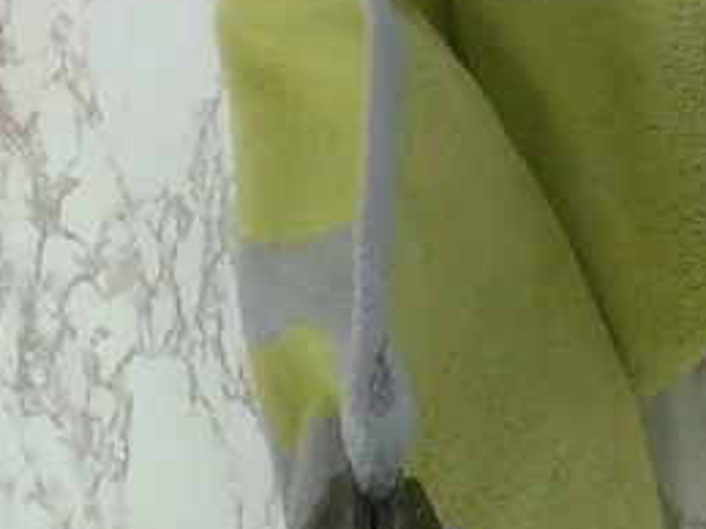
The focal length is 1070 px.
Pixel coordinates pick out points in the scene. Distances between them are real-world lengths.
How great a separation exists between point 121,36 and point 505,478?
234 mm

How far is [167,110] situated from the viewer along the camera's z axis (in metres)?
0.346

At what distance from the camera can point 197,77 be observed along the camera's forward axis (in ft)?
1.100

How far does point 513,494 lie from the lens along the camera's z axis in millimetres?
182

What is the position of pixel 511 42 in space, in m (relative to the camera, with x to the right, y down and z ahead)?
(0.032, -0.044, 0.216)

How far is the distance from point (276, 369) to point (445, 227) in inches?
5.10

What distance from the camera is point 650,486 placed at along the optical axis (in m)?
0.219

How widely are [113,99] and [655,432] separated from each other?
215mm

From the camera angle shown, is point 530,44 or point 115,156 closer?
point 530,44

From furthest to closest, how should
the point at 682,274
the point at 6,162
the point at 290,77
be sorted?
the point at 6,162 → the point at 290,77 → the point at 682,274

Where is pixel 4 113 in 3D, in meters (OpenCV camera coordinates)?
(-0.130, -0.056, 0.408)

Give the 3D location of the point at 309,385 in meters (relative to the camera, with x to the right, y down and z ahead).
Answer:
(-0.012, 0.034, 0.294)

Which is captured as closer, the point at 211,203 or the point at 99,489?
the point at 211,203

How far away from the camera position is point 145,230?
357mm

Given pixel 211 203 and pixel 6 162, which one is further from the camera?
pixel 6 162

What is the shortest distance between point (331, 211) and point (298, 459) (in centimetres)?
7.3

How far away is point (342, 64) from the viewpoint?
26.9 centimetres

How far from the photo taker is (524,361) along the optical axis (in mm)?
191

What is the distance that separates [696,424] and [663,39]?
0.283ft

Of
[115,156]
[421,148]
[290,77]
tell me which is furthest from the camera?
[115,156]

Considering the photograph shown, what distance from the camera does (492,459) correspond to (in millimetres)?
179

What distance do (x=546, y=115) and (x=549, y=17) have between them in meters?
0.019

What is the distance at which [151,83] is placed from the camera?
35.0cm
